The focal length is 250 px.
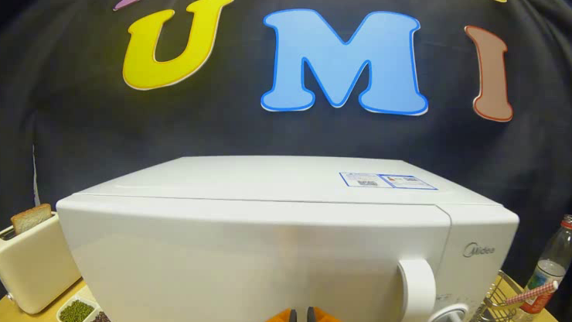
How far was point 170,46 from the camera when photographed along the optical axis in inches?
20.64

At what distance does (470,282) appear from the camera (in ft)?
0.42

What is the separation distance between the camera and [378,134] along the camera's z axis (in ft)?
1.62

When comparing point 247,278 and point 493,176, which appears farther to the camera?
point 493,176

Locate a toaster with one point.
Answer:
(31, 263)

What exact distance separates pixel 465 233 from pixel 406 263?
4.7 centimetres

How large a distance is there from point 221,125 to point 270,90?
0.13 metres

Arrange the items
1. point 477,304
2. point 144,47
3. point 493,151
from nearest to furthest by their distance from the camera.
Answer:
1. point 477,304
2. point 493,151
3. point 144,47

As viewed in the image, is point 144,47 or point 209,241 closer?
point 209,241

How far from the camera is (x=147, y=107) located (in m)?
0.54

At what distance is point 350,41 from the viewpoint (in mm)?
480

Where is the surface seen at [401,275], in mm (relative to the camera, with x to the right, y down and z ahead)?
(73, 80, 131)

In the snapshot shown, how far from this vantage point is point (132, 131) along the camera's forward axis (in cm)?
54.3

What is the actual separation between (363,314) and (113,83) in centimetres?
75.6

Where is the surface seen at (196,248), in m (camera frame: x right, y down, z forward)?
(-0.056, 0.059, 0.141)

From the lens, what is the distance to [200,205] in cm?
14.7

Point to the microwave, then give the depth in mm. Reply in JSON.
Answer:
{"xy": [281, 263], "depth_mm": 136}

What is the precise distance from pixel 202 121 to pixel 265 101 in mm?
145

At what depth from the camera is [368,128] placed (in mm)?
495

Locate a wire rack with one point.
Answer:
[491, 310]
